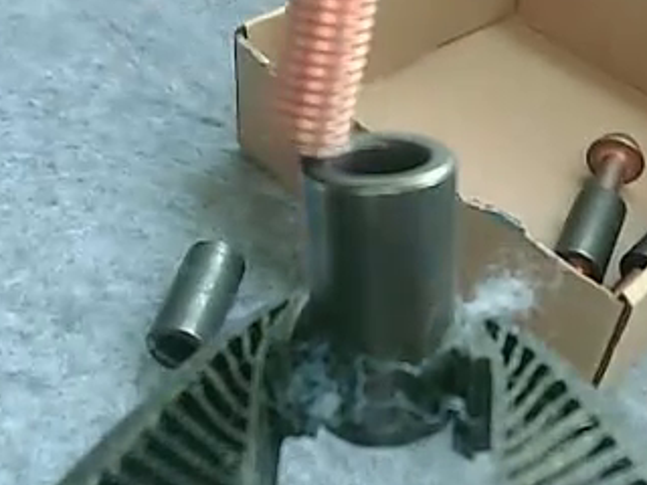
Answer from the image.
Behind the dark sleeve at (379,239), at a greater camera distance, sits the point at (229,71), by 0.26 m.
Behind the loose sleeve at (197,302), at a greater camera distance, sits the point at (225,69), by 0.10 m.
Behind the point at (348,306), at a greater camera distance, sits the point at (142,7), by 0.29 m.
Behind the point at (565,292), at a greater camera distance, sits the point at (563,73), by 0.14 m.
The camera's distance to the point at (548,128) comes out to 0.34 m.
